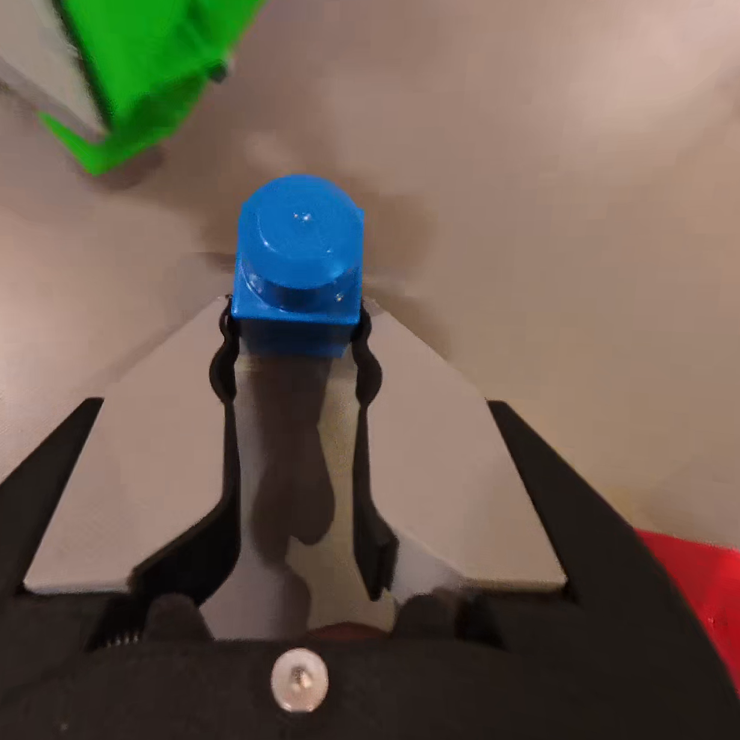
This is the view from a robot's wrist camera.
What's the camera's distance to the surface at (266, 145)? About 17.3 cm from the camera.
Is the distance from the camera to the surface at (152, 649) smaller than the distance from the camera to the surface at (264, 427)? Yep
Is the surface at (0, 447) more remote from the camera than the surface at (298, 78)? Nope
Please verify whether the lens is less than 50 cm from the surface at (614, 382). Yep
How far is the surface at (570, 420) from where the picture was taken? About 18.8 cm.
